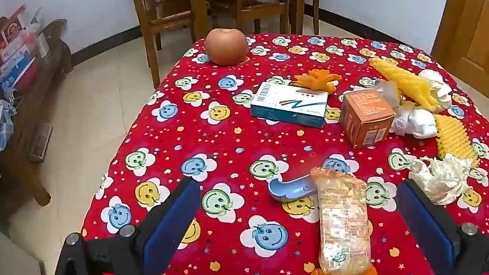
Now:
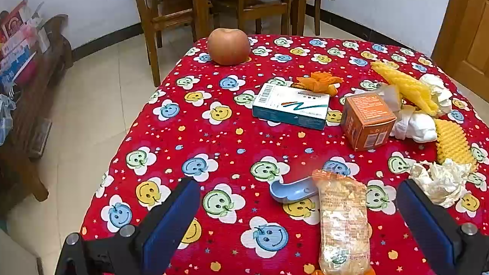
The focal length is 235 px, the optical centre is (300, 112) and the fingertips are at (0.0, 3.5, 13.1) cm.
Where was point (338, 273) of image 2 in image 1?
[338, 272]
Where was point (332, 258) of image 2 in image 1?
[332, 257]
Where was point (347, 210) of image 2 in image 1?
[347, 207]
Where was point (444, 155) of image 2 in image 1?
[444, 151]
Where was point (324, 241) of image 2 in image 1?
[324, 239]
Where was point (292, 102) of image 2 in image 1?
[291, 100]
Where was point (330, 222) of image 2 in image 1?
[330, 220]
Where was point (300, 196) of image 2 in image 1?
[299, 194]
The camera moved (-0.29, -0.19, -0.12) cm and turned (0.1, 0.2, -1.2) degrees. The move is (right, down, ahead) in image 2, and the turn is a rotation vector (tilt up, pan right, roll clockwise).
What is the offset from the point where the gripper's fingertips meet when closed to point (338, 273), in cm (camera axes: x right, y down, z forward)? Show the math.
In image 1: (338, 272)
Lens distortion: too large to triangulate
Depth ≈ 13.9 cm
Right of the camera ≈ 2.8 cm
Down from the camera ≈ 11.6 cm
Offset = (right, down, depth) - fingertips = (2.8, 11.6, 13.9) - (0.0, 3.5, 13.1) = (2.8, 8.1, 0.8) cm
Would the fingertips close on that exact spot? no
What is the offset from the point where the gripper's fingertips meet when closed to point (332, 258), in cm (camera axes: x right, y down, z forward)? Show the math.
In image 1: (332, 257)
Lens distortion: too large to triangulate
Depth ≈ 14.6 cm
Right of the camera ≈ 2.3 cm
Down from the camera ≈ 10.7 cm
Offset = (right, down, depth) - fingertips = (2.3, 10.7, 14.6) - (0.0, 3.5, 13.1) = (2.3, 7.2, 1.5) cm
Would the fingertips close on that exact spot? no
